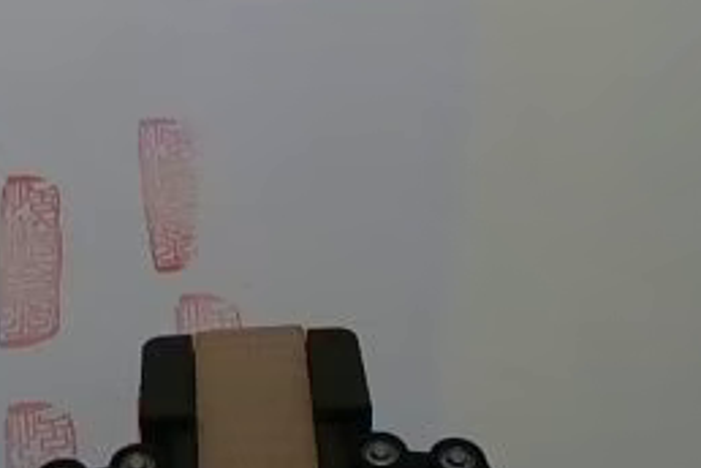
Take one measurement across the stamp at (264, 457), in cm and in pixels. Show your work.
True span ≈ 1.7 cm
Edges: (199, 460), (316, 455)
Apparent span = √((316 - 199)² + (460 - 455)²) = 117 px
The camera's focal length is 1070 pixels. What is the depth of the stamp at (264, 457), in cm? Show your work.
Depth = focal length × true span / apparent span = 1070 × 1.7 / 117 = 15.5 cm
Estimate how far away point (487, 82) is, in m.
0.252
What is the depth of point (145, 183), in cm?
22.8
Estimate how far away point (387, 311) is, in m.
0.208
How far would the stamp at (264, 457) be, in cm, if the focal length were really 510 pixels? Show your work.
Depth = focal length × true span / apparent span = 510 × 1.7 / 117 = 7.4 cm
